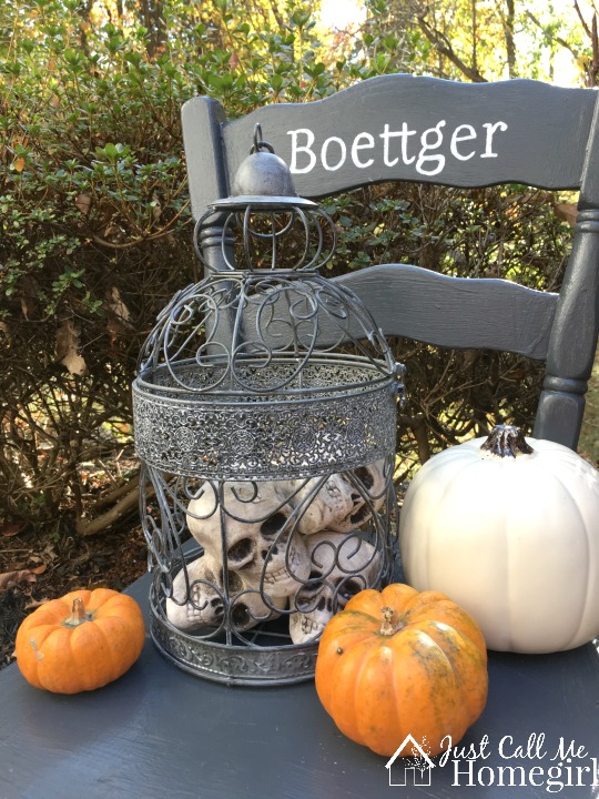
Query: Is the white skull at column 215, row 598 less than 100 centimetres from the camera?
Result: yes
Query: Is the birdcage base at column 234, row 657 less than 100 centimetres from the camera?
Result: yes
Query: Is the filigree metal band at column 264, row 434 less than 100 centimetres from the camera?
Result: yes
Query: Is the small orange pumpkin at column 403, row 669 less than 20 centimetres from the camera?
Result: no
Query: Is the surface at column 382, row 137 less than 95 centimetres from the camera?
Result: yes
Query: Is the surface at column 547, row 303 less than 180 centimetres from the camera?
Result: yes
